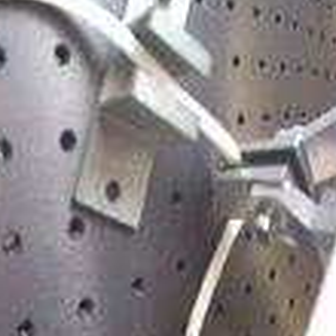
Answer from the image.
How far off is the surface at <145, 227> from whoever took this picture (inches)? 5.2 inches
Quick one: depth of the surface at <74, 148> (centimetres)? 11.5 centimetres
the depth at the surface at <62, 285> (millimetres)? 111 millimetres
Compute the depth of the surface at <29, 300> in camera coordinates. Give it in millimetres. 102 millimetres
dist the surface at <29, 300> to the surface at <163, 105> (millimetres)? 69 millimetres
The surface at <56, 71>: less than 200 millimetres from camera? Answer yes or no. yes
